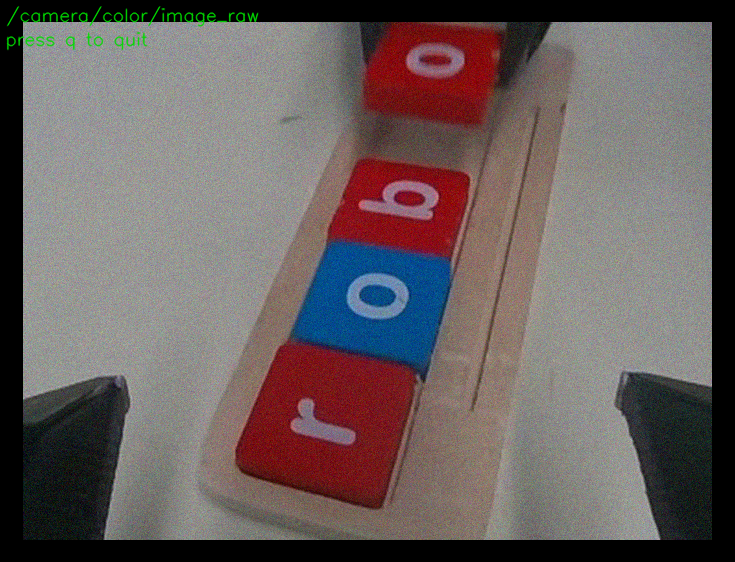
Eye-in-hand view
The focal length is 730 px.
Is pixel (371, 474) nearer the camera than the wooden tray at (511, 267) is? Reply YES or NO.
YES
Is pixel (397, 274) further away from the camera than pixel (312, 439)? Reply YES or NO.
YES
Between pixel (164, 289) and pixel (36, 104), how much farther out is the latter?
Just about 2.1 in.
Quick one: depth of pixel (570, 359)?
I'd estimate 5.8 in.
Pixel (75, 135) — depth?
That's 8.2 in.
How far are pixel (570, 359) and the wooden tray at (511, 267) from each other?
Approximately 0.9 in.
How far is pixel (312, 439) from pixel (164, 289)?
Somewhere around 2.4 in.
